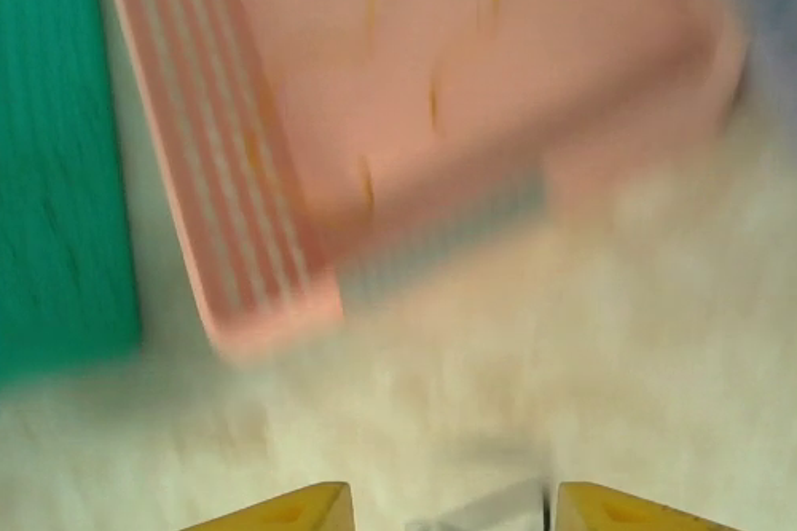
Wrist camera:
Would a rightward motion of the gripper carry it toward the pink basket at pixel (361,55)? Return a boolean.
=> false
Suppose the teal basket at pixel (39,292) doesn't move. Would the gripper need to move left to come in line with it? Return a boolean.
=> true
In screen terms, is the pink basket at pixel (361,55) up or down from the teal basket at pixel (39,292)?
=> up
